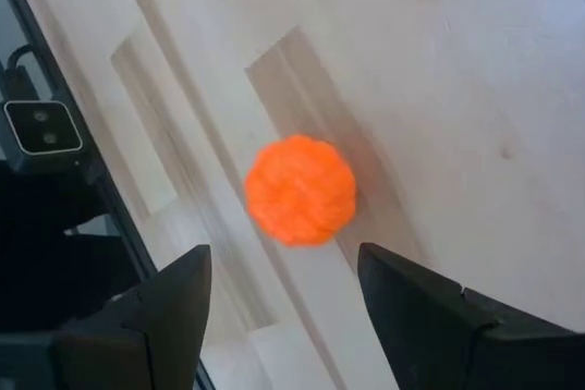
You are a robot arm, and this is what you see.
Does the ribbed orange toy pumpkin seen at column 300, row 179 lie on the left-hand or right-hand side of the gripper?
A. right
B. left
A
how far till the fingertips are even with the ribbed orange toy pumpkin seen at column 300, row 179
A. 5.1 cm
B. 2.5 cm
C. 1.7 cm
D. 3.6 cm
A
